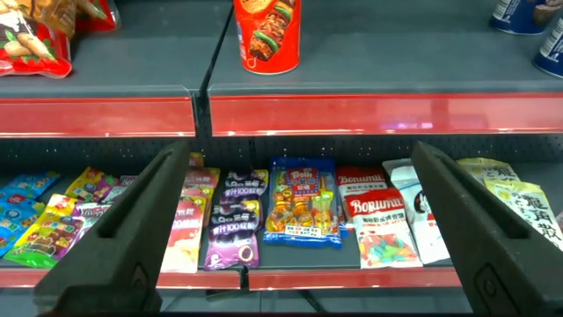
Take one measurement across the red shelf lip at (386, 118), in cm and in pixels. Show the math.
True span ~ 4.6 cm
Endpoints: (386, 93), (386, 133)
Span in the image = 133 - 93 = 40 px
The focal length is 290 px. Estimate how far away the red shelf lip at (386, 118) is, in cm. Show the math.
Distance from the camera = focal length * true span / span in the image = 290 * 4.6 / 40 = 33.4 cm
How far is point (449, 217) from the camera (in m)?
0.10
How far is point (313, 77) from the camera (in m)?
0.33
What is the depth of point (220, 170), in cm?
73.0
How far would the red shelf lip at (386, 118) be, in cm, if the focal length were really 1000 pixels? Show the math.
Distance from the camera = focal length * true span / span in the image = 1000 * 4.6 / 40 = 115.0 cm
